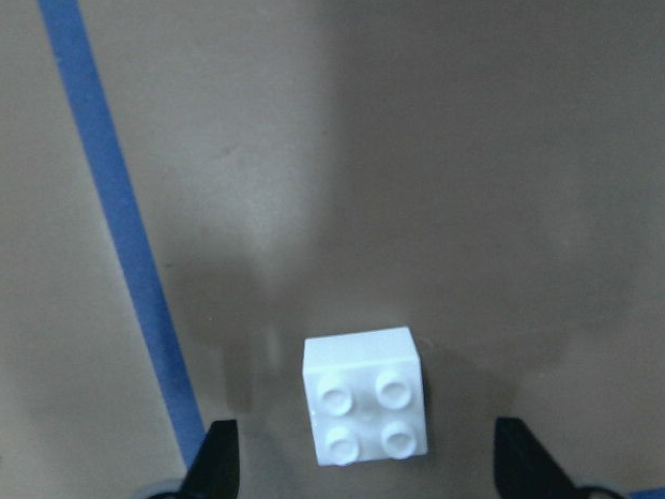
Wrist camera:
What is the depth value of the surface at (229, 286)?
14.7 cm.
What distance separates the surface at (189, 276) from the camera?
14.6 cm.
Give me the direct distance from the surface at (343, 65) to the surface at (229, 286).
7.0 cm.
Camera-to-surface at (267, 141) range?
13.4 cm.
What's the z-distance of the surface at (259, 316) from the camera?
14.9 cm.
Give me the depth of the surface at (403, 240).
14.2 cm.
